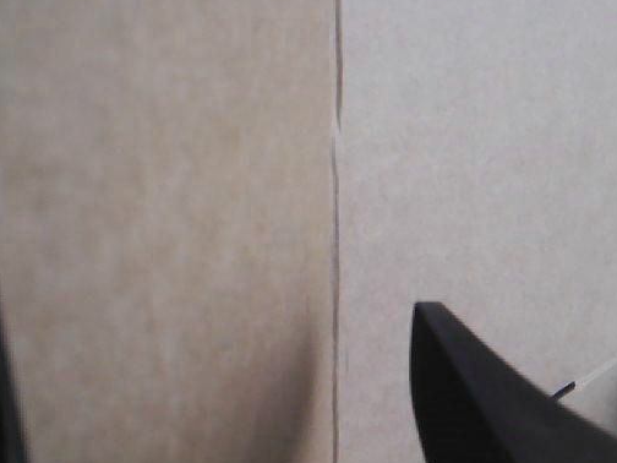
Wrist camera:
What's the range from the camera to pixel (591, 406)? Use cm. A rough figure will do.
25 cm.
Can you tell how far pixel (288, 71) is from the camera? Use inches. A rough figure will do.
5 in.
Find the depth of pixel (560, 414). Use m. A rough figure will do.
0.08 m.
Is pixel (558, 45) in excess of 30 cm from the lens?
No.
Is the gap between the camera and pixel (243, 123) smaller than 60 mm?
No.
